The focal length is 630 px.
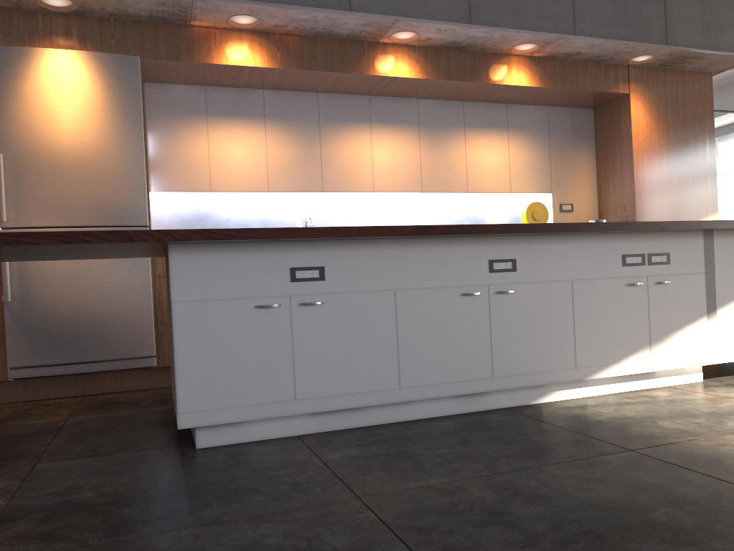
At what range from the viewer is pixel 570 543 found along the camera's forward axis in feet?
5.36

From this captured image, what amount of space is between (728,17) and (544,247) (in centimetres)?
427

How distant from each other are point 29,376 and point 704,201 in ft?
20.7

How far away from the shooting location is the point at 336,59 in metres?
5.20

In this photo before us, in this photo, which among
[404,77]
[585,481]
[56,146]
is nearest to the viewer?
[585,481]

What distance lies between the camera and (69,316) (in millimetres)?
4432

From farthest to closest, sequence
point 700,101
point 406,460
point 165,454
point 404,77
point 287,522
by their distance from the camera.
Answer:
point 700,101 > point 404,77 > point 165,454 > point 406,460 > point 287,522

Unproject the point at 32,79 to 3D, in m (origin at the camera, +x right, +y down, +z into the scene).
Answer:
(-2.49, -1.44, 4.37)

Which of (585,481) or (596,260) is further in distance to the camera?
(596,260)

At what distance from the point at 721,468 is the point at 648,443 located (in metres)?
0.38

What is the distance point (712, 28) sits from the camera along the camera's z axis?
235 inches

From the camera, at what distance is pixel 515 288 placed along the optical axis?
11.0 feet

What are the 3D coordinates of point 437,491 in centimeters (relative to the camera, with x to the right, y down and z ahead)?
(14, 66, 209)

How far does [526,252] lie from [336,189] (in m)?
2.78

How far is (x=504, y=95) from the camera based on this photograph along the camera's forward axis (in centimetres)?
608

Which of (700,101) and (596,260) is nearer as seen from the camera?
(596,260)

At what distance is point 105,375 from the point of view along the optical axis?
15.2 feet

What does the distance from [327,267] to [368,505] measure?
128cm

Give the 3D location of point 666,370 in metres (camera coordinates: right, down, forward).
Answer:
(1.61, 0.48, 3.76)

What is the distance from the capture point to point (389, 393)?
3.09 m

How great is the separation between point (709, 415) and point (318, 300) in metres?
1.90

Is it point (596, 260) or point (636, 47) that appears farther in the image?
point (636, 47)

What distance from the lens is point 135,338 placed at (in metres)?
4.59
